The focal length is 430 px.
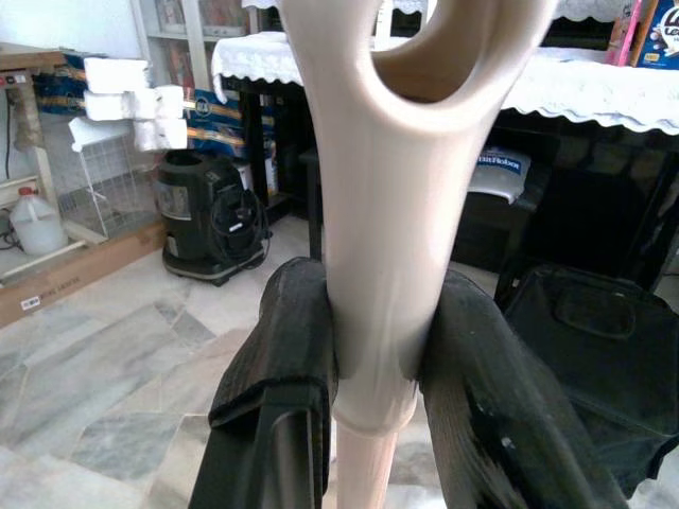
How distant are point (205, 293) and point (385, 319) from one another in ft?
4.31

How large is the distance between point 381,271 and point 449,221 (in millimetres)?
13

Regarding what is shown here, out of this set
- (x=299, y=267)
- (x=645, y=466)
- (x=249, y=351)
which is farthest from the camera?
(x=645, y=466)

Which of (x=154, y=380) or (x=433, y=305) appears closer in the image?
(x=433, y=305)

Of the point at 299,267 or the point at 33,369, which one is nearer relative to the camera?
the point at 299,267

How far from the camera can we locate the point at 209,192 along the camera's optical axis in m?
1.24

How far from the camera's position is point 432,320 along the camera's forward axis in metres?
0.08

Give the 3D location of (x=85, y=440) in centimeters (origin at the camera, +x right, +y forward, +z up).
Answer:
(-55.7, 90.9, -40.3)

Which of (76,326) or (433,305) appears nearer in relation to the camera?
(433,305)

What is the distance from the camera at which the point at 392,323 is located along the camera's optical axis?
75 mm

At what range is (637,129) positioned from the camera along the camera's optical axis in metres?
0.86

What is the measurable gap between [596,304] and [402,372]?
42.76 inches

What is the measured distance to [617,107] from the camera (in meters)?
0.86

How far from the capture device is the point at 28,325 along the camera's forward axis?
1192 millimetres

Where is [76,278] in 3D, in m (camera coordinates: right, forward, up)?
(-0.828, 1.310, -0.077)

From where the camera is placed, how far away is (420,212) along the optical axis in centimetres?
6.2

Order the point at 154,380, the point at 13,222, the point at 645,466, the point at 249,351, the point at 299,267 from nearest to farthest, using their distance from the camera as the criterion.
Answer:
the point at 249,351 < the point at 299,267 < the point at 645,466 < the point at 154,380 < the point at 13,222

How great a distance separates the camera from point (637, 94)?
847 mm

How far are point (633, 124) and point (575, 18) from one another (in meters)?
0.35

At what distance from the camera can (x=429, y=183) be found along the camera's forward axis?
0.06 meters

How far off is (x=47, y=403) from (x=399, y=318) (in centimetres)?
119.5

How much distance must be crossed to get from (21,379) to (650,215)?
163.9cm

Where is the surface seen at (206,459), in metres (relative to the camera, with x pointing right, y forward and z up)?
(-0.020, 0.061, -0.030)
